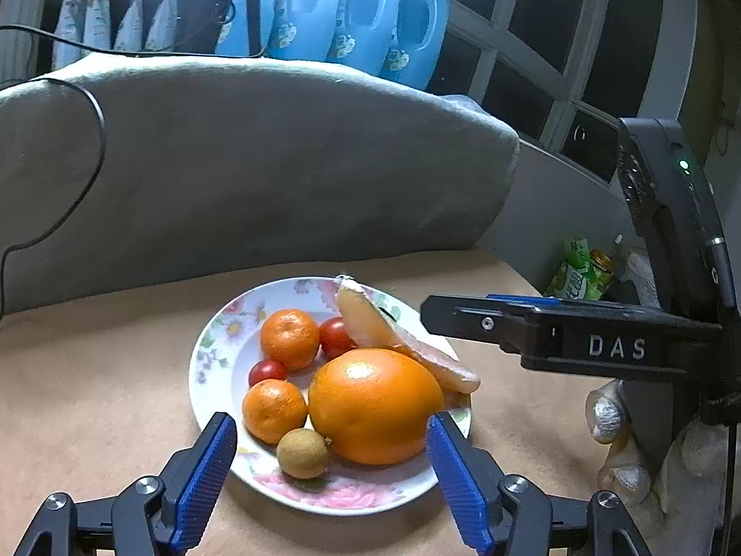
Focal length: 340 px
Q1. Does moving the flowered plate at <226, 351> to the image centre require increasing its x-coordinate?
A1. yes

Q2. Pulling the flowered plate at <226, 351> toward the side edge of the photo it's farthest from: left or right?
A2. right

